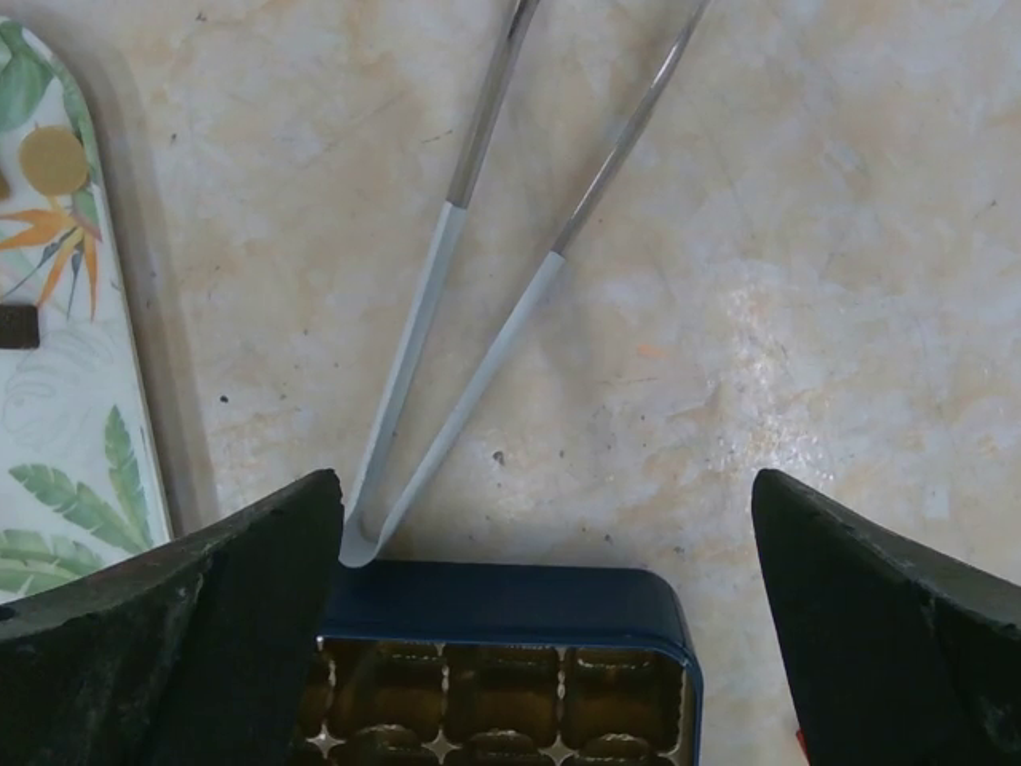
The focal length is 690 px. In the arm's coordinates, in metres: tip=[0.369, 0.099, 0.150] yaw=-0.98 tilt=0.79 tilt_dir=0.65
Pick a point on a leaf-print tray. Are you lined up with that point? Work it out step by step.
Leaf-print tray: pixel (26, 501)
Going straight down, the gripper lands at: (573, 412)
Error right in the picture ≈ -0.231 m
Error up in the picture ≈ -0.039 m
Picture right, in the arm's axes = (cos(yaw), sin(yaw)) = (cos(-0.98), sin(-0.98)) = (0.557, -0.830)
Picture up, in the arm's axes = (-sin(yaw), cos(yaw)) = (0.830, 0.557)
Move = error right × picture right + error up × picture up = -0.231 × (0.557, -0.830) + (-0.039) × (0.830, 0.557) = (-0.161, 0.170) m
Target = tip + move = (0.369, 0.099) + (-0.161, 0.170) = (0.208, 0.269) m
Length of the move = √((-0.161)² + 0.170²) = 0.234 m
Lined up (within 0.02 m)? 0.234 ≥ 0.02, so no
